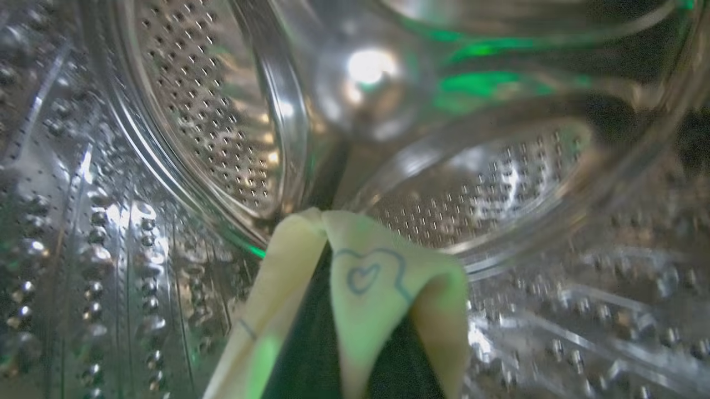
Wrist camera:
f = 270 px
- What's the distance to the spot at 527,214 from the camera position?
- 260 millimeters
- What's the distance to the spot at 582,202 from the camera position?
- 234 millimeters
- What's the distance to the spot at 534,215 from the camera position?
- 257 millimeters
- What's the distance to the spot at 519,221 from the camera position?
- 267 millimeters
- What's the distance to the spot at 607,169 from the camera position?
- 221 millimeters
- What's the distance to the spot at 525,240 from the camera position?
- 263 millimeters
